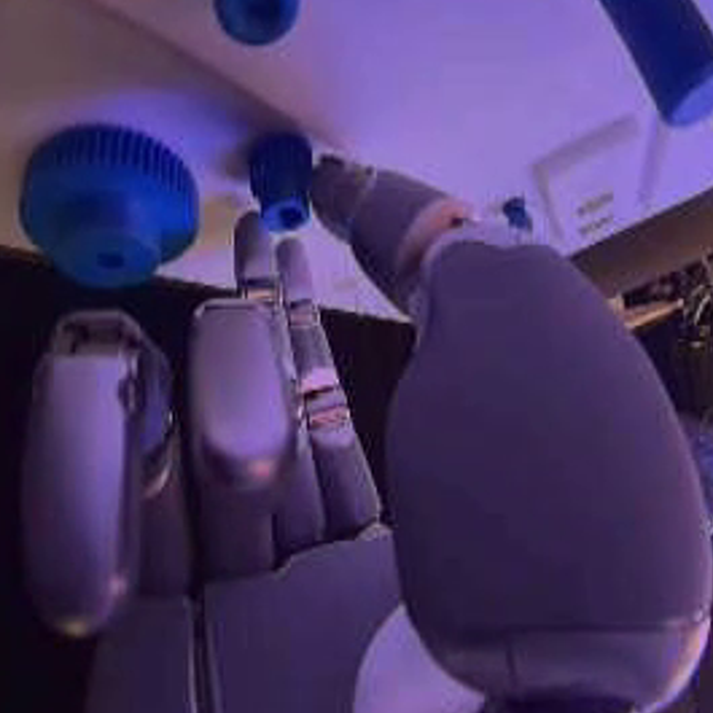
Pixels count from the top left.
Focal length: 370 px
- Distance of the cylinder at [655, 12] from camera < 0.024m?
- Nope
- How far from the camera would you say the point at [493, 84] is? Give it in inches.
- Estimated at 3.5in.
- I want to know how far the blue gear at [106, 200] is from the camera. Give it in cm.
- It's roughly 8.9cm from the lens.
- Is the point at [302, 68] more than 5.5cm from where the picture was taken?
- Yep
